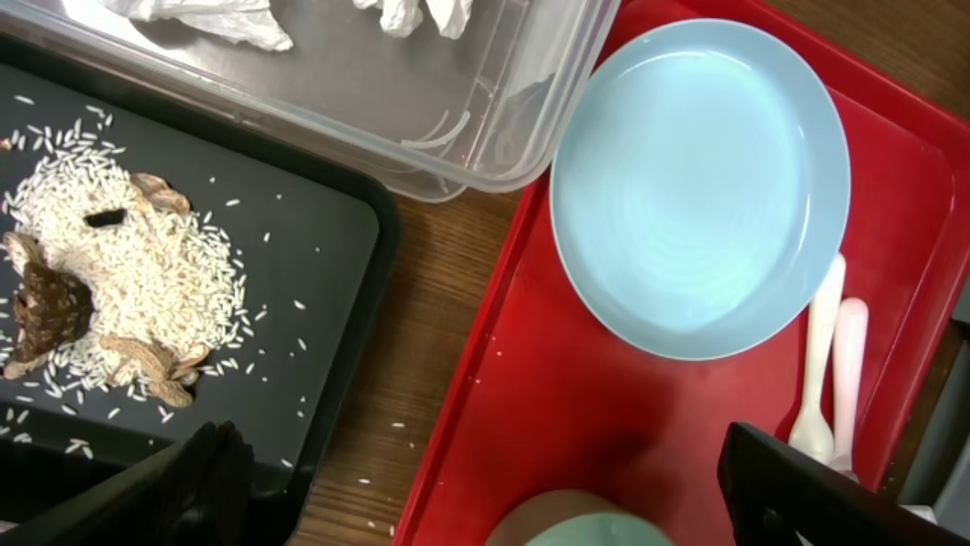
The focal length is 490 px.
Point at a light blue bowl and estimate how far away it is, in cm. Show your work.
Pixel: (702, 161)
Opposite edges: (626, 341), (776, 39)
Apparent size = √((776 - 626)² + (341 - 39)²) = 337 px
True size ≈ 18.8 cm
Distance = focal length · true size / apparent size = 490 · 18.8 / 337 = 27.3 cm
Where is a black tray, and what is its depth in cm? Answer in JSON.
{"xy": [335, 213], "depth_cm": 24.9}
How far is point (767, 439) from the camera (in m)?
0.082
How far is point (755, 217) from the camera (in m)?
0.296
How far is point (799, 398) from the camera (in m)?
0.319
